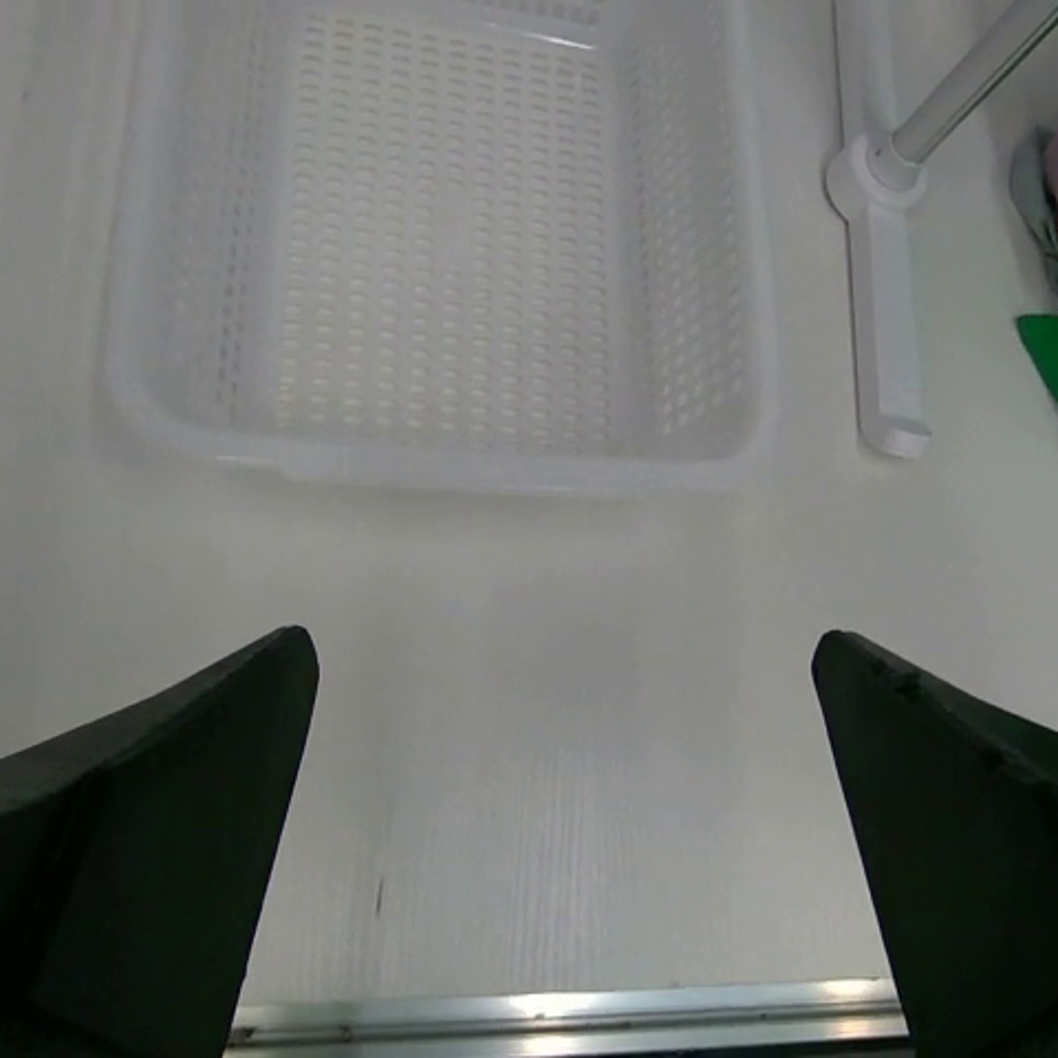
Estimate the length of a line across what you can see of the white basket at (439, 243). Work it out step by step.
Actual size ≈ 26.5 cm
Opposite edges: (117, 246), (768, 246)
Size in the image = 768 - 117 = 651 px
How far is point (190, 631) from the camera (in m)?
0.381
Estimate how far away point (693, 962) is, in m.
0.399
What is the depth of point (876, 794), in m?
0.122
